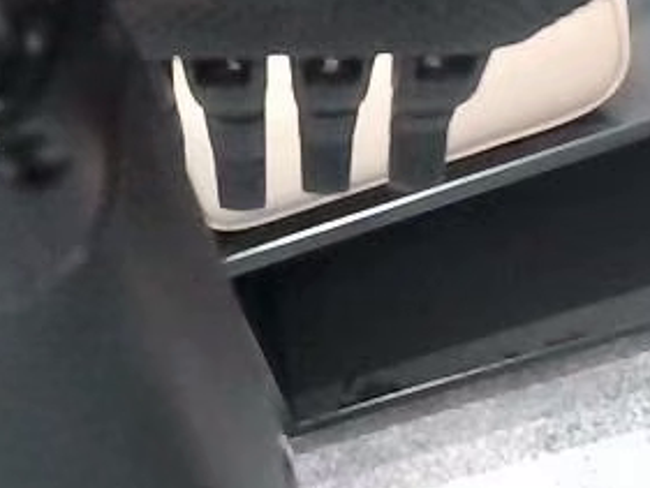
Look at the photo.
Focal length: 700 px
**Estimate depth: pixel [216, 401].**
0.069 m or so.

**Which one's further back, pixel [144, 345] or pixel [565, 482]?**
Pixel [565, 482], by depth.

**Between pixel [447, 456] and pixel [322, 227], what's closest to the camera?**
Pixel [322, 227], it seems.

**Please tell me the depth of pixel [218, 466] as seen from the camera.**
Looks like 0.069 m.

